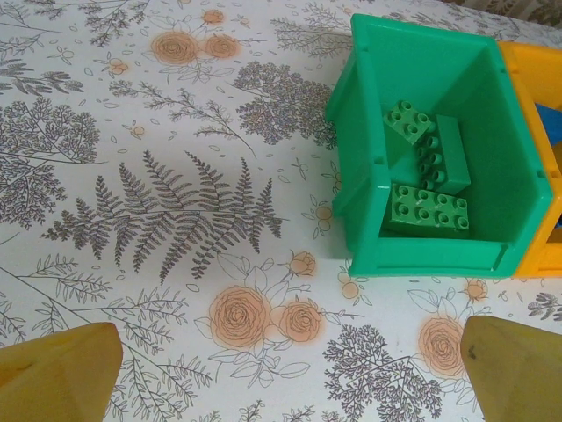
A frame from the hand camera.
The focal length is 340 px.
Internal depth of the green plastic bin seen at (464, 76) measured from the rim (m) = 0.076
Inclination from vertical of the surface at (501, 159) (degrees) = 0
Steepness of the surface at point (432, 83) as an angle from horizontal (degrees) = 88
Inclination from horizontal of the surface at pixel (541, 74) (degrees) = 86
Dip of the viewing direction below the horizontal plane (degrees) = 64
